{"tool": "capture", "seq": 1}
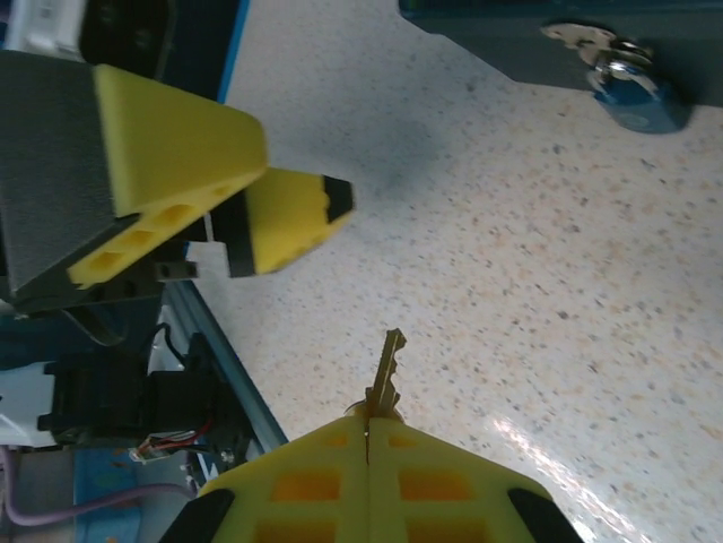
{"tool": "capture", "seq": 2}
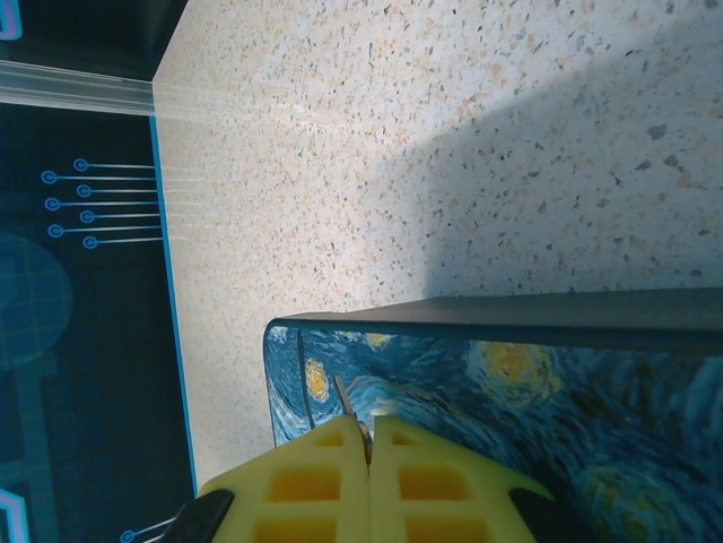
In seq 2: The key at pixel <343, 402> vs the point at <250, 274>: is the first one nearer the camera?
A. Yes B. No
A.
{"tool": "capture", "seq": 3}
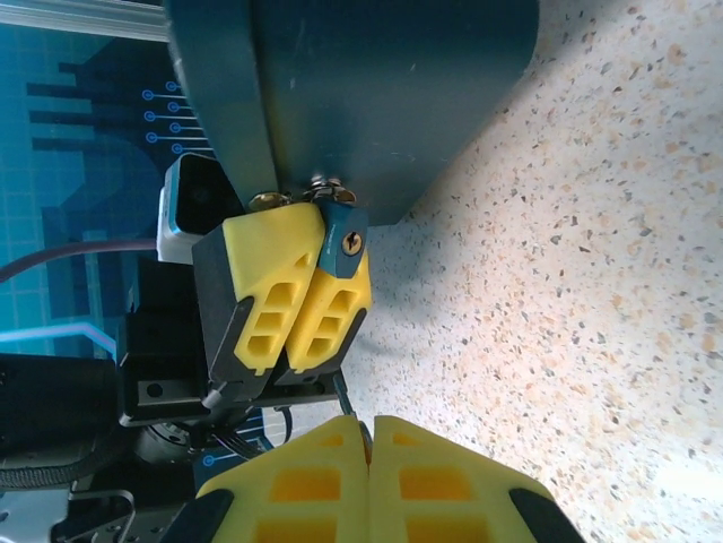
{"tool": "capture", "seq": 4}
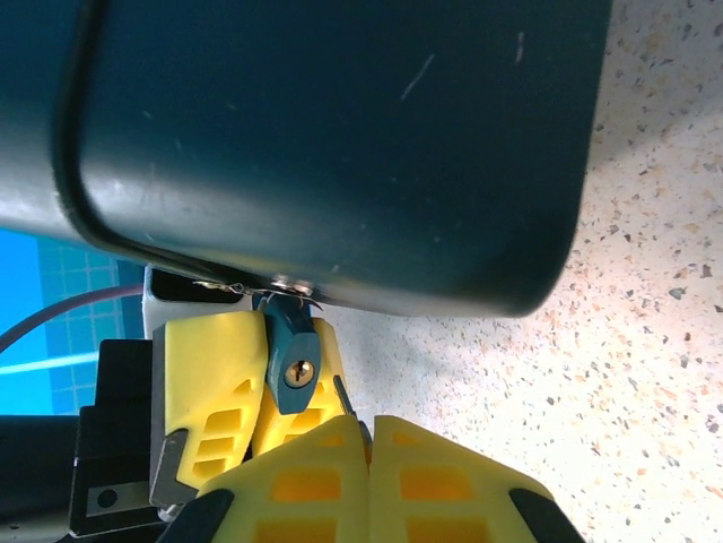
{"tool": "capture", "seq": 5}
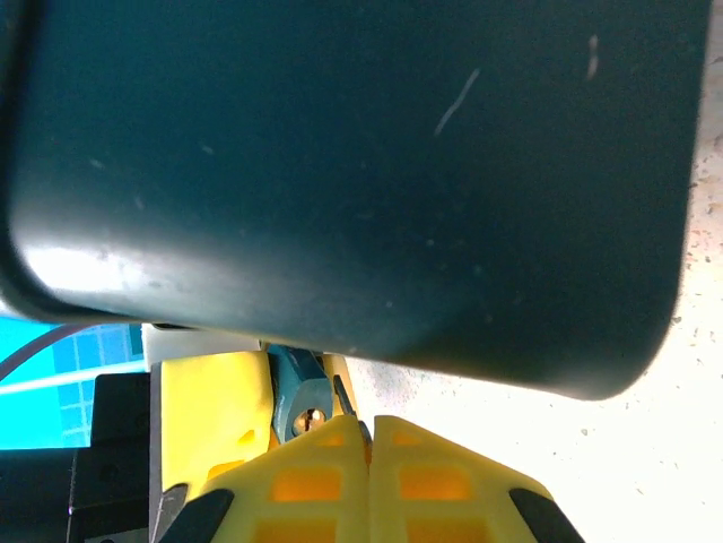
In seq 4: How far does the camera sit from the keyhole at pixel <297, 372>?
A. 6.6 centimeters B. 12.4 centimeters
B.
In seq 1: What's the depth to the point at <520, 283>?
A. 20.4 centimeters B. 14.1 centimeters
A.
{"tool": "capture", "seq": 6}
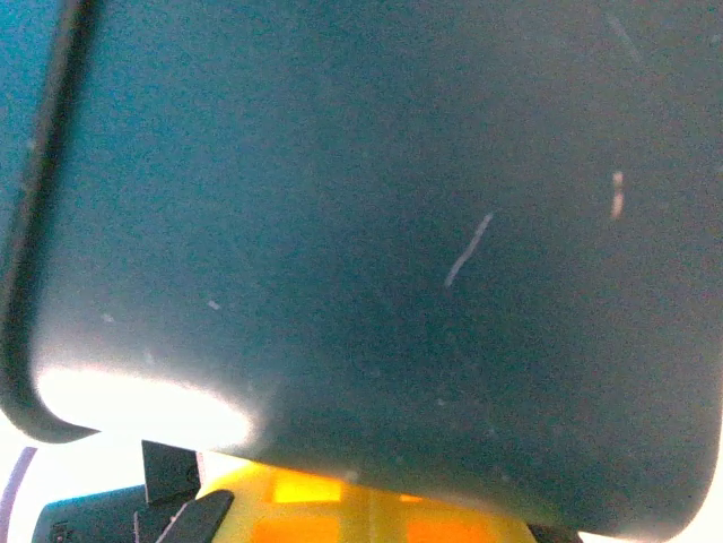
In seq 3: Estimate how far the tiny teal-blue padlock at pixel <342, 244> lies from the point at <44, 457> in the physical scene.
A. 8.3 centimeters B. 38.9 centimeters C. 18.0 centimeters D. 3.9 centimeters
C.
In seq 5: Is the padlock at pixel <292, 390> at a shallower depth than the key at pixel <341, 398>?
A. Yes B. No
A.
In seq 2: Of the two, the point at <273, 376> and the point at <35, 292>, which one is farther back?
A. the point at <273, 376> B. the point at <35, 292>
B.
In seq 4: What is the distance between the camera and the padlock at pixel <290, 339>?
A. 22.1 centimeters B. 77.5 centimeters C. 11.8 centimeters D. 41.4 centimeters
C.
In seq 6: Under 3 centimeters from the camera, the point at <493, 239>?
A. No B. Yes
A.
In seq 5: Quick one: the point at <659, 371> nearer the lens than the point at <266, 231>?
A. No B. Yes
A.
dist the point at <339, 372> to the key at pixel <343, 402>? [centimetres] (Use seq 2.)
0.8 centimeters.
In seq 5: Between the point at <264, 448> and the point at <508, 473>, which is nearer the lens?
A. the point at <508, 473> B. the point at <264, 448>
A.
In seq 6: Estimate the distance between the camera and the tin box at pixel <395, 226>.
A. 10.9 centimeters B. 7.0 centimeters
B.
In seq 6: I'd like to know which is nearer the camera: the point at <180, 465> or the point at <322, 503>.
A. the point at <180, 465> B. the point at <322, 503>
B.
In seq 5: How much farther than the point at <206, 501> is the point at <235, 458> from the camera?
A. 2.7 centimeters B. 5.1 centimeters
B.
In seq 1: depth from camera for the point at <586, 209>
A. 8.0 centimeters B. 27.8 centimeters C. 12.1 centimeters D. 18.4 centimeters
D.
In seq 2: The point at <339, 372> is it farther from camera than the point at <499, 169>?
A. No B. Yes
A.
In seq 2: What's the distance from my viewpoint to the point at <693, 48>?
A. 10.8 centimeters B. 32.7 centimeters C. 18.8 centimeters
A.
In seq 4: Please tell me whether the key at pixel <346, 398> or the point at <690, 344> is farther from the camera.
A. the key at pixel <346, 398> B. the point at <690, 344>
A.
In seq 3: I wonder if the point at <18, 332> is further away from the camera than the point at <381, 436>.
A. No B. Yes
B.
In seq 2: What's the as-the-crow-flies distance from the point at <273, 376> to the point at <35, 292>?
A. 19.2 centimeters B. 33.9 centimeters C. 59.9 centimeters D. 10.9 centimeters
C.
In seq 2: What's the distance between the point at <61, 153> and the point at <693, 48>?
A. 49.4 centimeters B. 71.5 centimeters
B.
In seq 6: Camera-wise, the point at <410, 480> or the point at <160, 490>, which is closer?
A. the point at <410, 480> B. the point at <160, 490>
A.
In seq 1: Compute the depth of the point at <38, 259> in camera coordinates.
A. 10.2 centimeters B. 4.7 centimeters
A.
